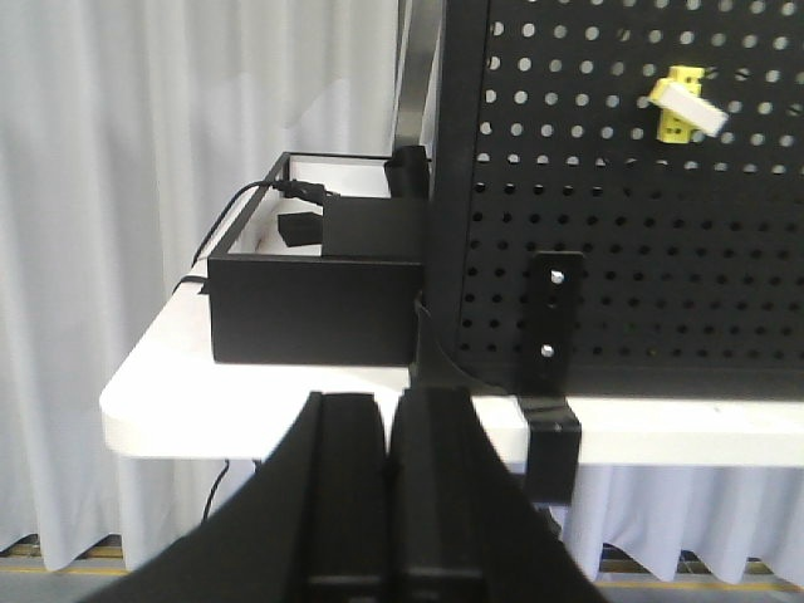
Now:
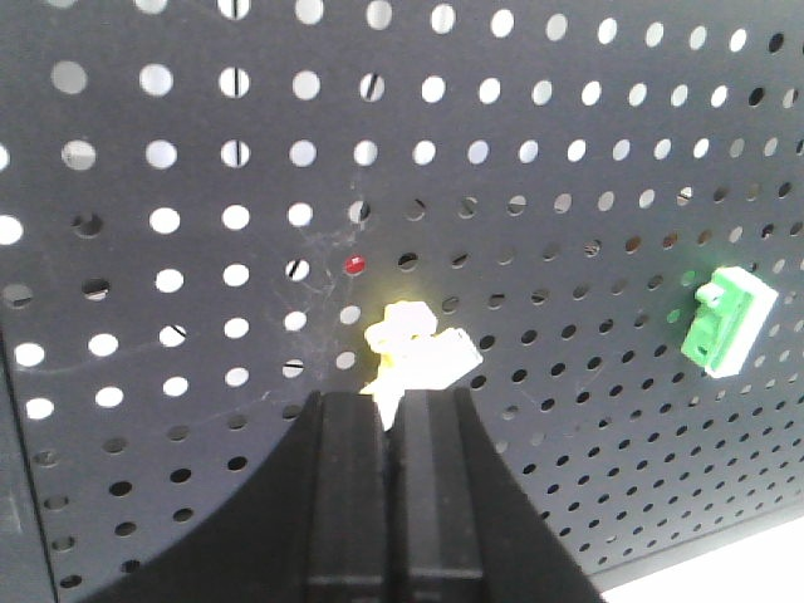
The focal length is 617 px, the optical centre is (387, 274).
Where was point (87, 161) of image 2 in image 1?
out of view
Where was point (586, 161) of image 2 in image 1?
out of view
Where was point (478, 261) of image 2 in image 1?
[732, 43]
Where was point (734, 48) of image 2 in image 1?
out of view
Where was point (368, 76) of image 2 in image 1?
out of view
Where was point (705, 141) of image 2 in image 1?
out of view
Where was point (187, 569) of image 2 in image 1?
on the gripper
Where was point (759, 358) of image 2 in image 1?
out of view
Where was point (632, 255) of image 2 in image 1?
out of view
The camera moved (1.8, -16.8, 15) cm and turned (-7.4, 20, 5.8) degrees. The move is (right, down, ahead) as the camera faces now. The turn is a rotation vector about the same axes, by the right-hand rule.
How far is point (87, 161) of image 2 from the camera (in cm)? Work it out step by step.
Same point in image 1: out of view, so can't triangulate
Estimated depth: about 13.6 cm
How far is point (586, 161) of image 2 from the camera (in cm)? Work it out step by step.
Same point in image 1: out of view, so can't triangulate
Estimated depth: about 18.4 cm
